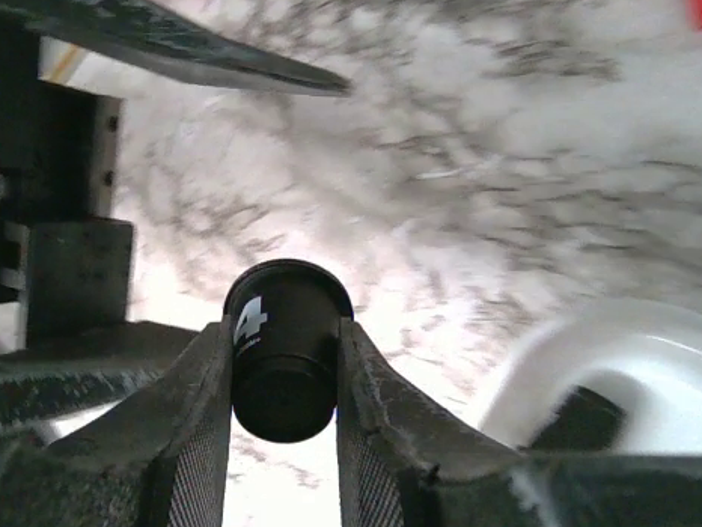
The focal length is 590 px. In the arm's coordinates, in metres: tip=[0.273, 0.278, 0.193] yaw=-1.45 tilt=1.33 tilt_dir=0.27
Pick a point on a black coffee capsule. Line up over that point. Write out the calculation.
Black coffee capsule: at (285, 307)
Going straight down, the gripper lands at: (271, 338)
Error right in the picture ≈ 0.006 m
Error up in the picture ≈ 0.006 m
Picture right, in the arm's axes = (cos(yaw), sin(yaw)) = (cos(-1.45), sin(-1.45)) = (0.121, -0.993)
Picture up, in the arm's axes = (-sin(yaw), cos(yaw)) = (0.993, 0.121)
Move = error right · picture right + error up · picture up = 0.006 · (0.121, -0.993) + 0.006 · (0.993, 0.121) = (0.007, -0.005) m
Goal = tip + move = (0.273, 0.278) + (0.007, -0.005) = (0.280, 0.273) m
Distance to move = √(0.007² + (-0.005)²) = 0.009 m
Lined up to begin with (within 0.02 m)? 0.009 < 0.02, so yes
